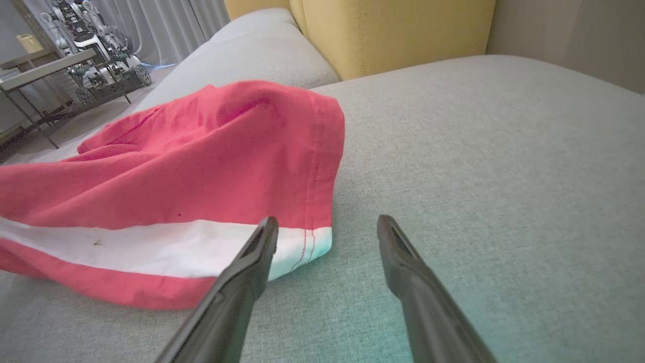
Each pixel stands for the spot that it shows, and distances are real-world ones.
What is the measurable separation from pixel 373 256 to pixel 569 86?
31.4cm

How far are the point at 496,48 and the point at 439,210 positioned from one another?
0.50m

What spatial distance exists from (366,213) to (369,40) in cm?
42.4

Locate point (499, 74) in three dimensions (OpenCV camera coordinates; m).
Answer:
(0.231, -0.138, 0.321)

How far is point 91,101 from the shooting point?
209.6 centimetres

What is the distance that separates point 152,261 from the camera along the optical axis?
6.20 inches

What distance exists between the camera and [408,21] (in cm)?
45.6

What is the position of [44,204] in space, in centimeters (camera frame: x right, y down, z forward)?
(-19.8, 1.7, 16.8)

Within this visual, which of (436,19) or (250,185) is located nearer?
(250,185)

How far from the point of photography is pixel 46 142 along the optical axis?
67.15 inches

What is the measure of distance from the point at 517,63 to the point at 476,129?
0.750 ft

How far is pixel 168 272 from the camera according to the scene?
0.501ft

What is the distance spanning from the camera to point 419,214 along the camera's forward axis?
0.17 m

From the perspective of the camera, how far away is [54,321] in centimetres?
15.5

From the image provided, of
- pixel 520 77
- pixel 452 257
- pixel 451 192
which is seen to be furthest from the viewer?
pixel 520 77

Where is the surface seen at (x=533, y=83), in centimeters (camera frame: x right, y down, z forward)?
(24.8, -11.4, 28.7)

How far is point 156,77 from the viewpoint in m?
2.58

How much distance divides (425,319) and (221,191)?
0.15m

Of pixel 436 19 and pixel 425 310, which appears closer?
pixel 425 310

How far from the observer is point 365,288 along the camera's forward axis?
0.463ft

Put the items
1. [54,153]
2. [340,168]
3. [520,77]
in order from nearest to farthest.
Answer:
1. [340,168]
2. [520,77]
3. [54,153]

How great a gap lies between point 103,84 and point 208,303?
298.7 centimetres

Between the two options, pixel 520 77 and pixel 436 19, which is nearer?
pixel 520 77
